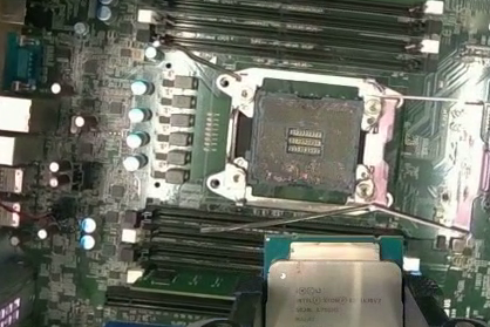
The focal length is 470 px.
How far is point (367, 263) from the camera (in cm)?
14.5
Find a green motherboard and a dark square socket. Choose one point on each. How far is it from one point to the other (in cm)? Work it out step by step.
Green motherboard: pixel (465, 103), depth ≈ 26.2 cm
Dark square socket: pixel (298, 142), depth ≈ 25.8 cm
Gap across the image ≈ 9.7 cm
Depth gap = 26.2 - 25.8 = 0.4 cm
Distance = √(gap across the image² + depth gap²) = √(9.7² + 0.4²) = 9.7 cm
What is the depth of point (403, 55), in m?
0.259
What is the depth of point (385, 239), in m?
0.155
